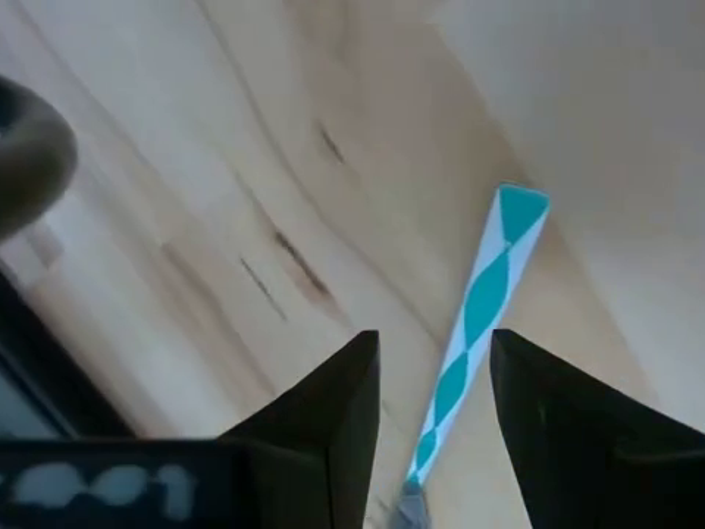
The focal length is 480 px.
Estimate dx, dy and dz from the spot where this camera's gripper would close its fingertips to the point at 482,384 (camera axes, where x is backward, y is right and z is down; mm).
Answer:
(-52, 24, 21)

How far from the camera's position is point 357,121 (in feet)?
0.491

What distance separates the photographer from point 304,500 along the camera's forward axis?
0.047 metres

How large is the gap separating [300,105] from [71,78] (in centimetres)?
10.1

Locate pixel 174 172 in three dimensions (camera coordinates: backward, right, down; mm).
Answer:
(-189, -68, -35)

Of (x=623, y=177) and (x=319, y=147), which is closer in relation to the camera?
(x=623, y=177)

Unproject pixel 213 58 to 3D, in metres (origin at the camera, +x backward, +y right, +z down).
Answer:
(-0.165, -0.046, -0.069)

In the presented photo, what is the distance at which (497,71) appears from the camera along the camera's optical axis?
0.418ft

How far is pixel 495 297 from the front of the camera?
0.145 meters

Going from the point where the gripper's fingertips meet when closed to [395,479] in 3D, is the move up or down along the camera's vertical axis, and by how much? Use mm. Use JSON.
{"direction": "down", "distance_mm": 69}

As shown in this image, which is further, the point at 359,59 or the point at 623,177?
the point at 359,59

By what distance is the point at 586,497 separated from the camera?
0.062 metres

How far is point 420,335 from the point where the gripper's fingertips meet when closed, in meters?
0.059

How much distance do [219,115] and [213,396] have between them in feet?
0.411

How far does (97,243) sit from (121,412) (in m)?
0.092

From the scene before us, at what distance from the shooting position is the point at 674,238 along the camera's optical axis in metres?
0.121

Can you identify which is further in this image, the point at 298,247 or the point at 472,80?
the point at 298,247

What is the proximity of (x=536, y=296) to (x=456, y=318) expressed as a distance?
2.8cm

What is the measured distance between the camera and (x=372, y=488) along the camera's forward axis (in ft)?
0.662

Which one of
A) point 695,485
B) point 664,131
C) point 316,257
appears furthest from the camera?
point 316,257

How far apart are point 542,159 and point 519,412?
76 mm

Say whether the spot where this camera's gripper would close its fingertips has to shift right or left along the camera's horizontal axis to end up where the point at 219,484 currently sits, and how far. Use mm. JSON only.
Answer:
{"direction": "left", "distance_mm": 30}

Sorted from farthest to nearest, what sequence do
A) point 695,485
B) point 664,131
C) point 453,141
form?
point 453,141 → point 664,131 → point 695,485

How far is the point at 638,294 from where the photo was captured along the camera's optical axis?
0.129 m

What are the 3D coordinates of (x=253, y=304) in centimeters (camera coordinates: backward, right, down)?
(-19.5, -3.9, 1.6)

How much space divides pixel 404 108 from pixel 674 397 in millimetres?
119

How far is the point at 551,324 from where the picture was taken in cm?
14.4
